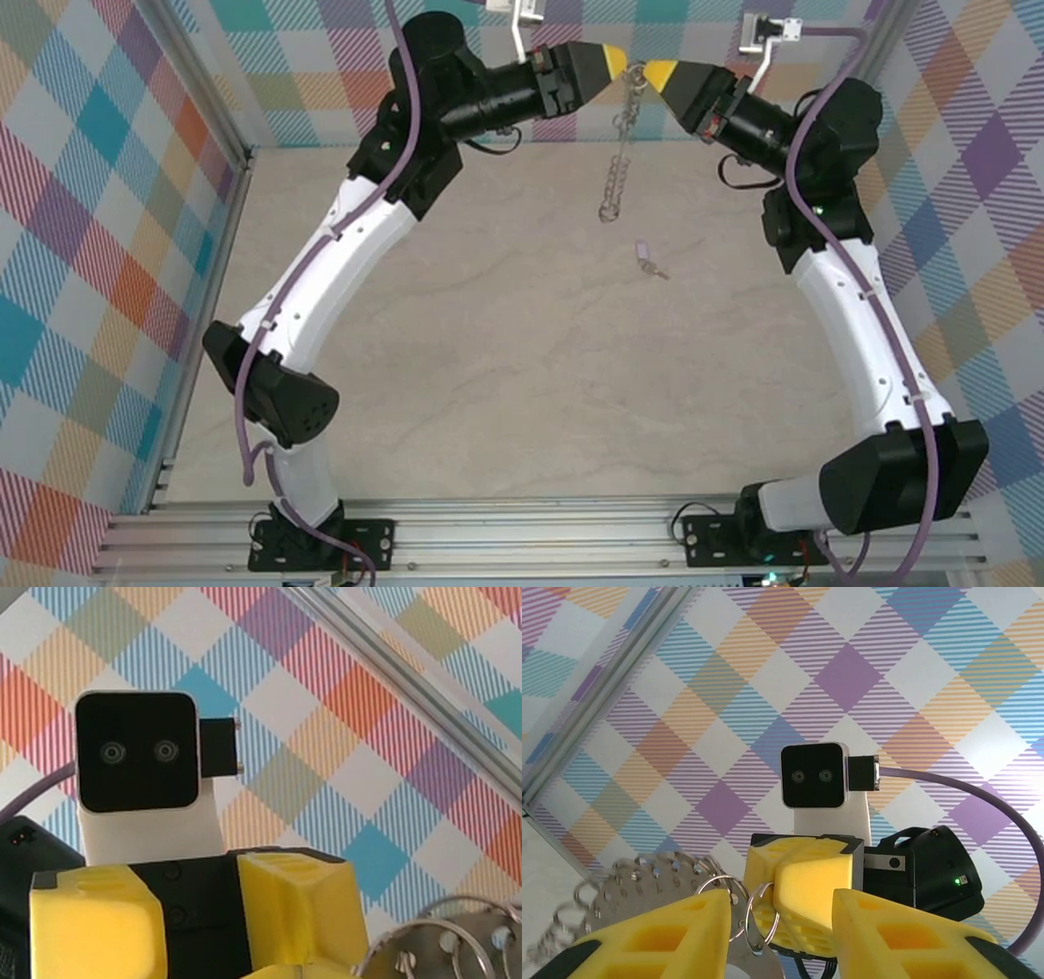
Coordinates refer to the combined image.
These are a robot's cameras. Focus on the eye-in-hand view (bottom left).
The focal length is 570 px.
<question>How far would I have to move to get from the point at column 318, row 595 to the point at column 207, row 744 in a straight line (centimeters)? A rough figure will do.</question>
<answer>about 71 cm</answer>
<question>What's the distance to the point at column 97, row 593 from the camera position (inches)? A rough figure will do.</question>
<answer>about 32 in</answer>
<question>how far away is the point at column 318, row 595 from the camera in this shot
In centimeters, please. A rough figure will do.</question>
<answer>about 85 cm</answer>
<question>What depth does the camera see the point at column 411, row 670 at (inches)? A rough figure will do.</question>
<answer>about 34 in</answer>
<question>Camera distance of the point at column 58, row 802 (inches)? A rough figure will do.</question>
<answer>about 31 in</answer>
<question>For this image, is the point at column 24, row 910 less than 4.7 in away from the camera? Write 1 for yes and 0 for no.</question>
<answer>0</answer>
